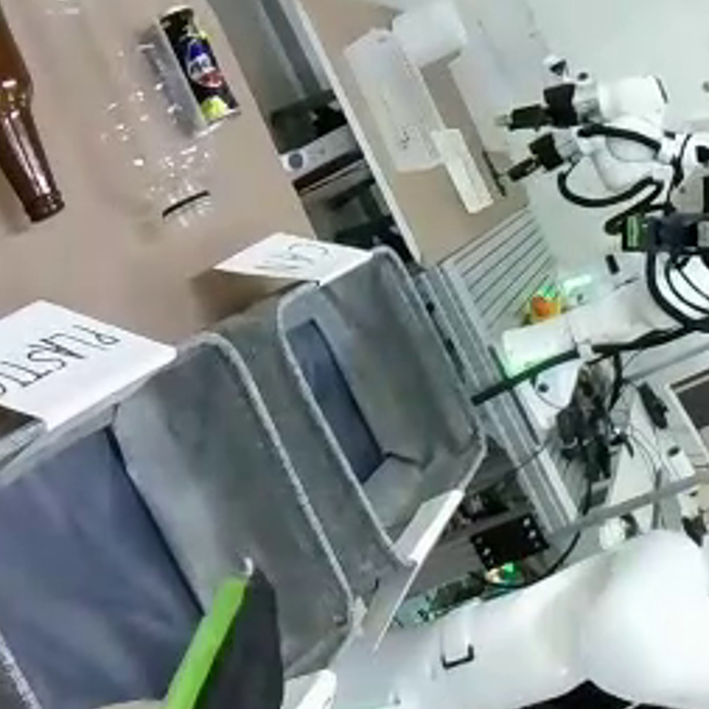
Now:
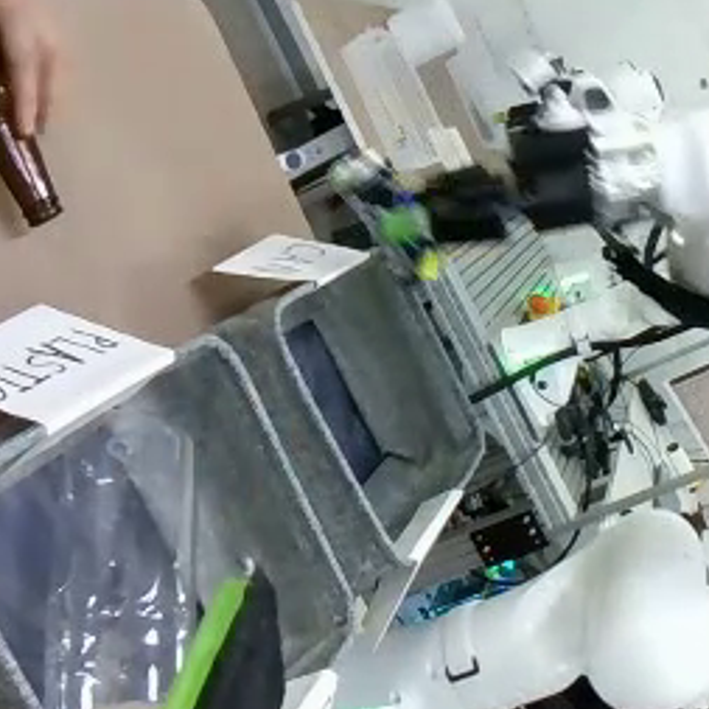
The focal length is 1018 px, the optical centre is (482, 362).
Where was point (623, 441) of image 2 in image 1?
[624, 444]
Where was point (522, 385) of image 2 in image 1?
[523, 387]
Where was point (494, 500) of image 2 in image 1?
[494, 502]
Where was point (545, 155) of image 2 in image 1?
moved
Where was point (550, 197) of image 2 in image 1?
moved
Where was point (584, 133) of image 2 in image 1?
moved
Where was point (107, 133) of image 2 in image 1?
[110, 130]
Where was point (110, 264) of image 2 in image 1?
[112, 261]
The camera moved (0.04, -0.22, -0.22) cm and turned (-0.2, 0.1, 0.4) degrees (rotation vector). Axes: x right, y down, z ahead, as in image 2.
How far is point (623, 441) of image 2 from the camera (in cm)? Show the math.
In image 1: (624, 444)
Lens distortion: small
Corrected for the turn = (624, 444) rotated by (0.2, -0.1, -0.4) degrees = (623, 439)
Shift in y = 439 - 441 = -2 px, too small to triangulate
Depth ≈ 237.1 cm
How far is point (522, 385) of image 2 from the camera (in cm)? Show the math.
In image 1: (523, 387)
Lens distortion: small
Corrected for the turn = (523, 387) rotated by (0.2, -0.1, -0.4) degrees = (521, 383)
Shift in y = 383 - 385 = -2 px, too small to triangulate
Depth ≈ 200.1 cm
